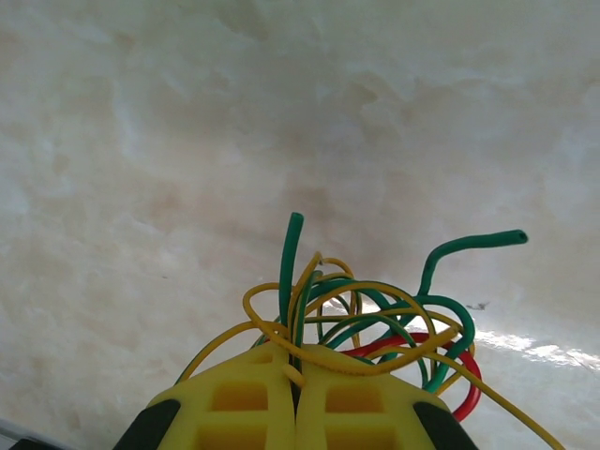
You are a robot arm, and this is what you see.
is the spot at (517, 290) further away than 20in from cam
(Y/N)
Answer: N
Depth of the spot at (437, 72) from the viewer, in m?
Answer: 0.151m
